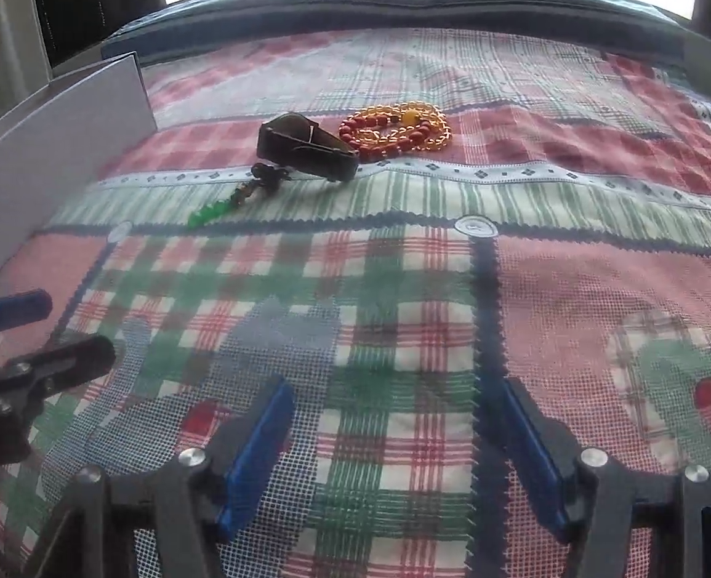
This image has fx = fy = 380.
Q: i need the depth for the surface at <234, 202>
(Unit: centimeters)
A: 23.6 centimetres
Q: Could you estimate how far the surface at <470, 576> is from the camera (centimeters)?
A: 9.3 centimetres
Q: I'm trying to tell which is farther from the camera, the surface at <550, 32> or the surface at <322, 109>.
A: the surface at <550, 32>
Q: How far off is the surface at <596, 397> from whoever took this picture (centimeters)?
A: 12.5 centimetres
Q: dist the surface at <398, 16> to the surface at <234, 202> (centimeters)?
A: 49.5 centimetres
Q: Compute the depth of the surface at <398, 16> in camera coordinates. (Unit: centimeters)
A: 50.2 centimetres
Q: camera to the surface at <562, 28> distance pls
(Unit: centimeters)
A: 45.2 centimetres
